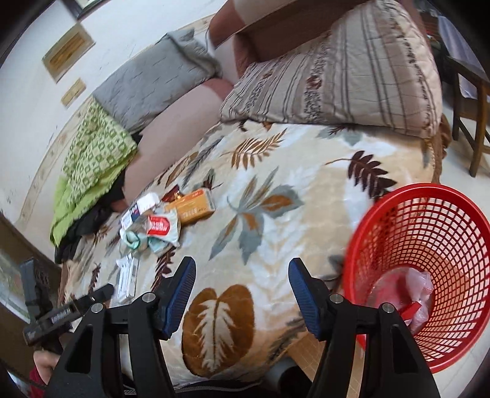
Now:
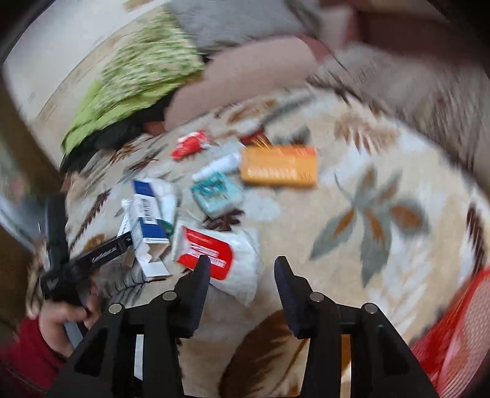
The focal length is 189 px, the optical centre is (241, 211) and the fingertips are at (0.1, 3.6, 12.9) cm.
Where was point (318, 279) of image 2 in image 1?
[215, 269]
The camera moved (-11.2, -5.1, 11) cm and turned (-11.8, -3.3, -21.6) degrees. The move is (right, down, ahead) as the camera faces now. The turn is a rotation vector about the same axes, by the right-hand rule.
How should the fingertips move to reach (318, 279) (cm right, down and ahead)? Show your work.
Same point in image 1: (215, 269)
Lens distortion: too large to triangulate
Estimated depth ≈ 15.9 cm
Right of the camera ≈ 7.2 cm
Down from the camera ≈ 6.4 cm
From the fingertips = (right, down, depth) - fingertips = (7.2, 6.4, 15.9) - (0.1, 3.6, 12.9) = (7.1, 2.8, 3.0) cm
Between the fingers? no
